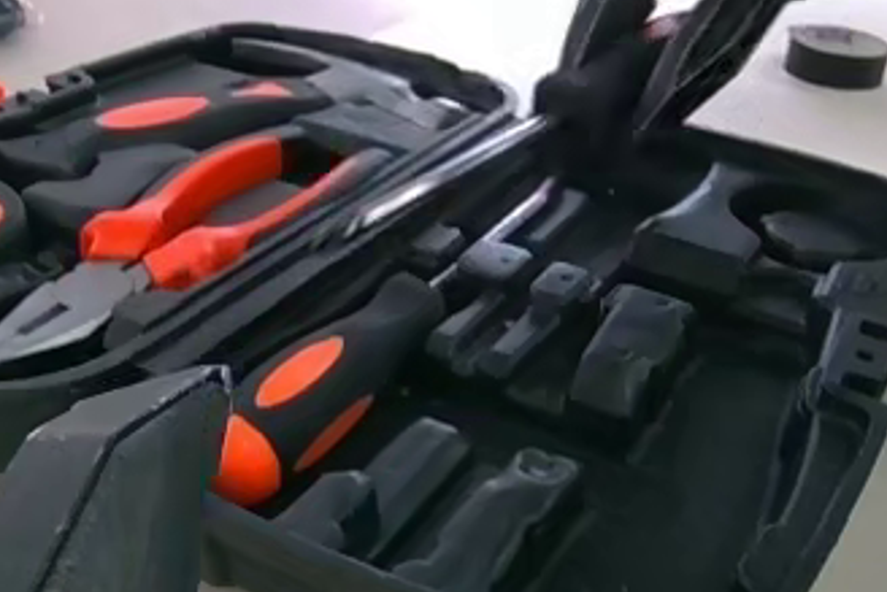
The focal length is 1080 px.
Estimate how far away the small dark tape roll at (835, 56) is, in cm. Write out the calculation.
Physical size ≈ 4.8 cm
Opposite edges: (788, 49), (886, 65)
Size in pixels = √((886 − 788)² + (65 − 49)²) = 99 px
Distance from the camera = focal length × physical size ÷ size in pixels = 1080 × 4.8 ÷ 99 = 52.4 cm
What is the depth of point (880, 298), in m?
0.287
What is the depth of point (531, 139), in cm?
35.8
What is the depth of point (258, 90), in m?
0.373
